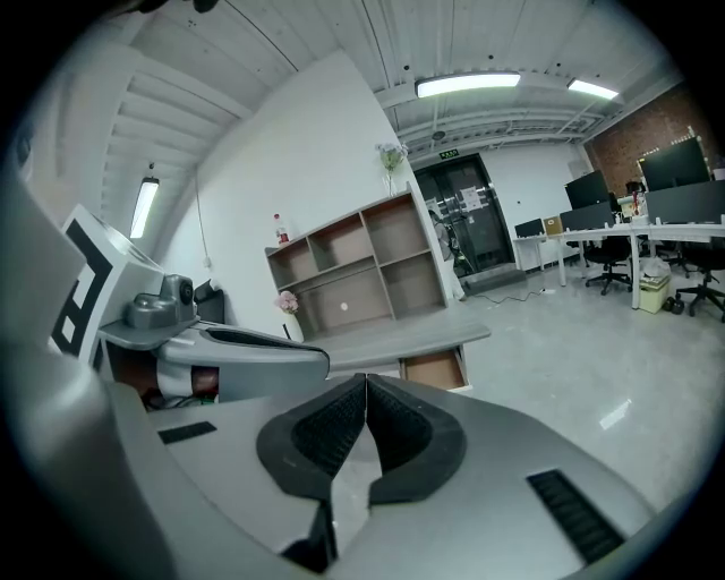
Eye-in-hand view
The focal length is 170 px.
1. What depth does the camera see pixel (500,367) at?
Approximately 107.0 cm
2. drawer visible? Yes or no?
Yes
